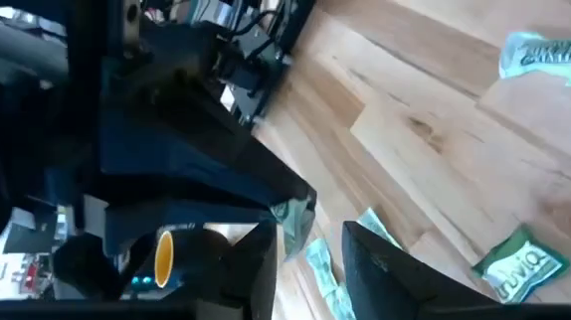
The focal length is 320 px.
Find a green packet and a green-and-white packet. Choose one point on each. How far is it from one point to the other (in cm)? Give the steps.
Green packet: at (522, 263), depth ≈ 20.1 cm
Green-and-white packet: at (566, 58), depth ≈ 19.9 cm
Difference across the image ≈ 13.2 cm
Depth difference = 20.1 - 19.9 = 0.2 cm
Straight-line distance = sqrt(difference across the image^2 + depth difference^2) = sqrt(13.2^2 + 0.2^2) = 13.2 cm
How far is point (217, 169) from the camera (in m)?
0.12
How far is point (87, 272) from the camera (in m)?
0.14
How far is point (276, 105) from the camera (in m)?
0.51
